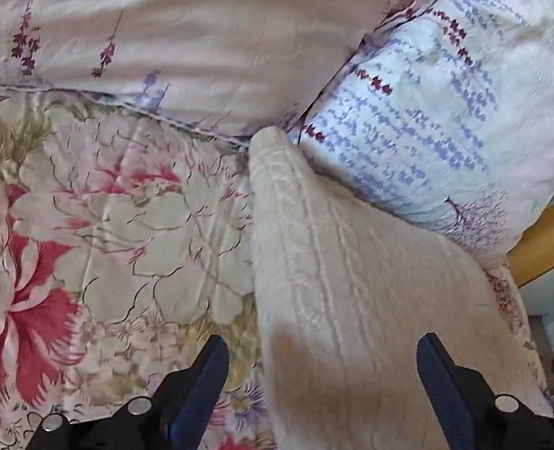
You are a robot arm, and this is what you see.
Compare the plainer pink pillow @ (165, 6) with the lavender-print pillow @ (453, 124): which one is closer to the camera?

The plainer pink pillow.

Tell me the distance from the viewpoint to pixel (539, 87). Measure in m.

0.244 metres.

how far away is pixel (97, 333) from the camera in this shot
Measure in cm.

12.3 centimetres.

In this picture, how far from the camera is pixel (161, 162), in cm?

20.4 centimetres.

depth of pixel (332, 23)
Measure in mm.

199 millimetres.

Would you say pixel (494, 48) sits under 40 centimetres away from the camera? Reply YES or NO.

YES.

